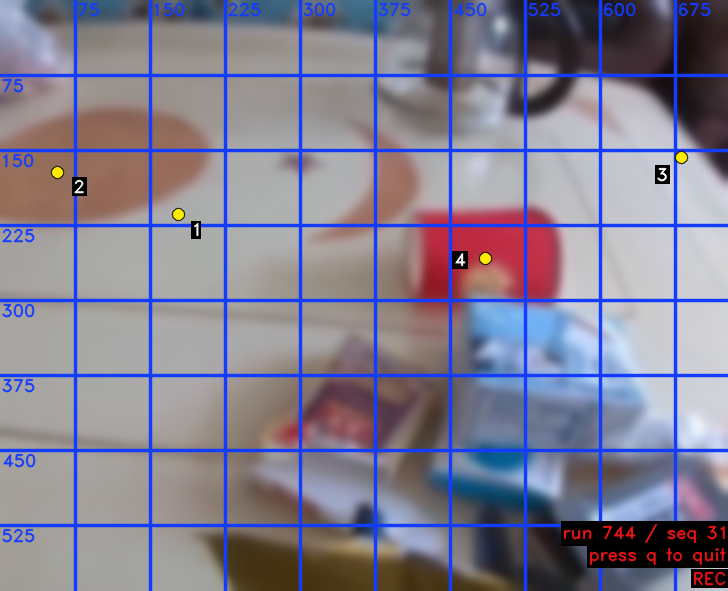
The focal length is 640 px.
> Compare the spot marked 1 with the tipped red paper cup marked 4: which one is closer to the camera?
The closer one is the tipped red paper cup marked 4.
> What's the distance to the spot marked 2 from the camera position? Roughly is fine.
Somewhere near 19in.
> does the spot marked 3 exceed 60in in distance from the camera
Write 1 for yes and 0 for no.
0
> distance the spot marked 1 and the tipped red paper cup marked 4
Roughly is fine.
Around 9in.
